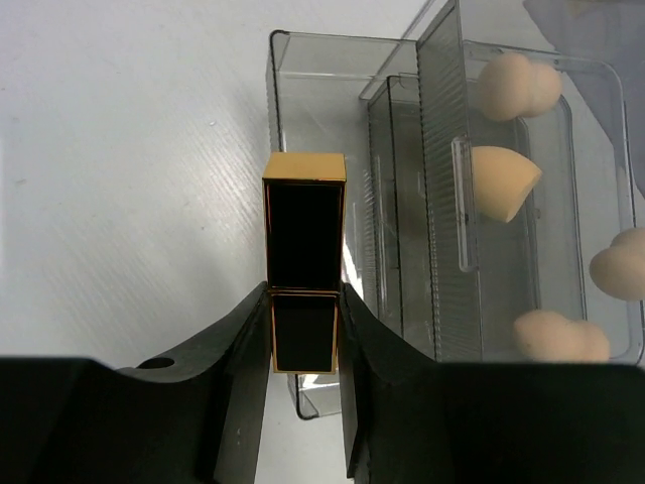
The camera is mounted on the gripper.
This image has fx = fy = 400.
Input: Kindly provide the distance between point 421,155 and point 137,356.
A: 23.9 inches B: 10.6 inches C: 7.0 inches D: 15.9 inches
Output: B: 10.6 inches
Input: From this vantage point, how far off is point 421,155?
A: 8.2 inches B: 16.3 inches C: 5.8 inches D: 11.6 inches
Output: D: 11.6 inches
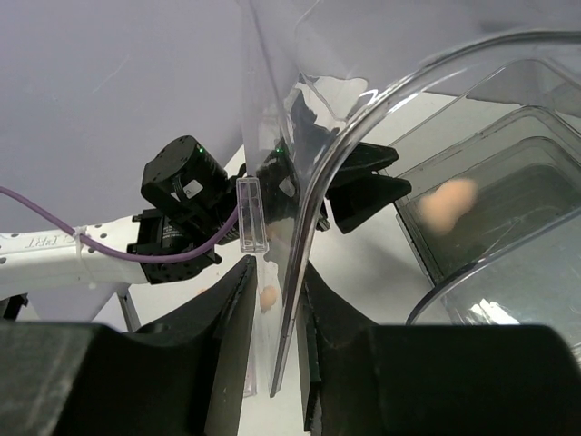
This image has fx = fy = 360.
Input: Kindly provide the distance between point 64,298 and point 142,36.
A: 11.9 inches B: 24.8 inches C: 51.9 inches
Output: B: 24.8 inches
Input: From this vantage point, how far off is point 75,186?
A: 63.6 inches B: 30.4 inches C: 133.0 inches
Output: B: 30.4 inches
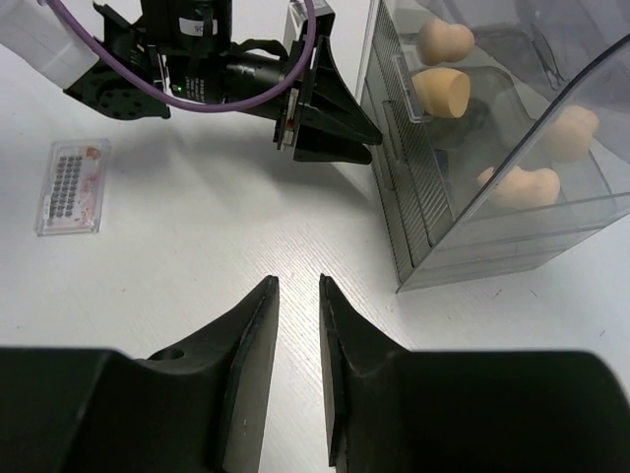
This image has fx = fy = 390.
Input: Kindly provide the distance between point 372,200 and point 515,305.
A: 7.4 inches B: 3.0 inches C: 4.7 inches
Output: A: 7.4 inches
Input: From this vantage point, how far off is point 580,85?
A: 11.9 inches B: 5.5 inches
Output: B: 5.5 inches
